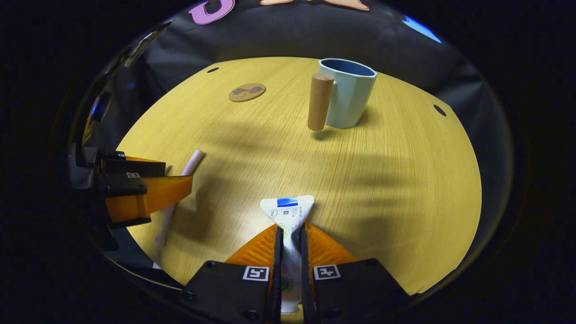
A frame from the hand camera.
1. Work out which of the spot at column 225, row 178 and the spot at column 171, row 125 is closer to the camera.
the spot at column 225, row 178
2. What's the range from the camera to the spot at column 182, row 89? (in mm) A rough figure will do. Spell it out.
three hundred sixty-seven millimetres
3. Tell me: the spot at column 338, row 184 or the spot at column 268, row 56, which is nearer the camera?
the spot at column 338, row 184
